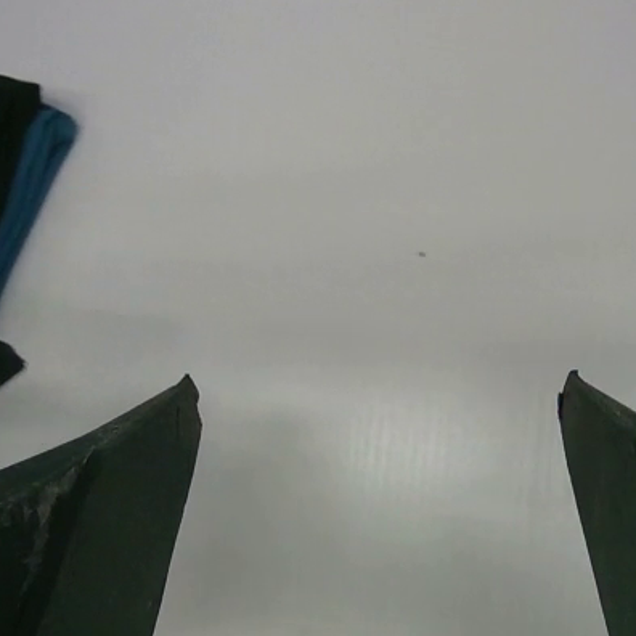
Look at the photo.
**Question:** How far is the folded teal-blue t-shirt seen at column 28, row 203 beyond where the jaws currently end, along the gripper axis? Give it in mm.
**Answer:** The folded teal-blue t-shirt seen at column 28, row 203 is 243mm ahead.

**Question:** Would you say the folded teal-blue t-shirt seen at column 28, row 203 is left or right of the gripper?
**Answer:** Hmm, left.

